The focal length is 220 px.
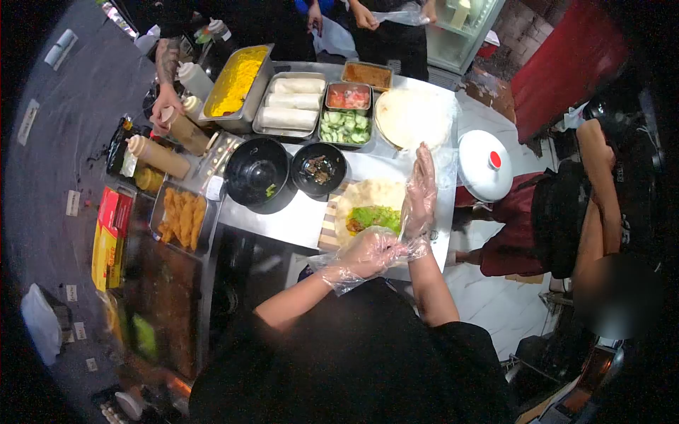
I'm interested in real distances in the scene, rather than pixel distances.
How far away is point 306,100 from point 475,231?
1350 millimetres

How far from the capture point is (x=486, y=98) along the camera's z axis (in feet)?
4.940

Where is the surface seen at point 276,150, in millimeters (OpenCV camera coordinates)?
(-172, -153, 603)

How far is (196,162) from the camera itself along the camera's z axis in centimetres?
67.1

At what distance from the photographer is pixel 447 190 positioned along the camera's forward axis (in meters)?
0.586

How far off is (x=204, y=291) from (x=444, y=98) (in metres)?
1.040

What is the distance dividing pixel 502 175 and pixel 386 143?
17.72 inches

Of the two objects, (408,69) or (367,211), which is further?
(408,69)

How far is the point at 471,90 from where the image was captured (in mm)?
1541

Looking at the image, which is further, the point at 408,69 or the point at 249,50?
the point at 408,69

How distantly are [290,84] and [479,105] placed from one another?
5.938ft

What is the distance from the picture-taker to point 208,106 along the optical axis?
1.782ft

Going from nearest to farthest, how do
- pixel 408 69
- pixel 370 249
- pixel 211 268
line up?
pixel 370 249
pixel 211 268
pixel 408 69

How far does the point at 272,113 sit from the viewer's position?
0.595 metres

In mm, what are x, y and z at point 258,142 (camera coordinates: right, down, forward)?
(-234, -184, 607)

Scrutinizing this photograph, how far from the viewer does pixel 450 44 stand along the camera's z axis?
1.091m

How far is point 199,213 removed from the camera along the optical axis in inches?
21.54

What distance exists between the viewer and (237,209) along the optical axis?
2.012ft

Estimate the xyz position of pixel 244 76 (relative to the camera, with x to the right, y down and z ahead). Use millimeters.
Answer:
(-331, -460, 636)

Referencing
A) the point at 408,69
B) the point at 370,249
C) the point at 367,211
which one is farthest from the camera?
the point at 408,69

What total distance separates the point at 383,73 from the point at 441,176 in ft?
1.312

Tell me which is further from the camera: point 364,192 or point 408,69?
point 408,69

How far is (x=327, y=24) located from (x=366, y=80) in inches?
16.43
